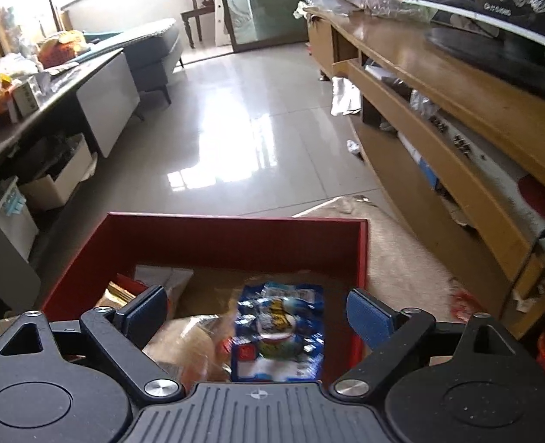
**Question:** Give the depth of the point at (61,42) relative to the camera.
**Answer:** 130 cm

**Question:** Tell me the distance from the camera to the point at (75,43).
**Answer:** 139 cm

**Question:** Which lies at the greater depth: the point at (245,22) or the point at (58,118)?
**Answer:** The point at (245,22)

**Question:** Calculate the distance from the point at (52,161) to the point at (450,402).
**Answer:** 101 cm

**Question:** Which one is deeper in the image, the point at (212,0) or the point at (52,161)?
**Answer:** The point at (212,0)

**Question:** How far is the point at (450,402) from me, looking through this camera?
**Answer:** 5 cm

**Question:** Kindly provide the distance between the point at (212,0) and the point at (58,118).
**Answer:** 281 cm

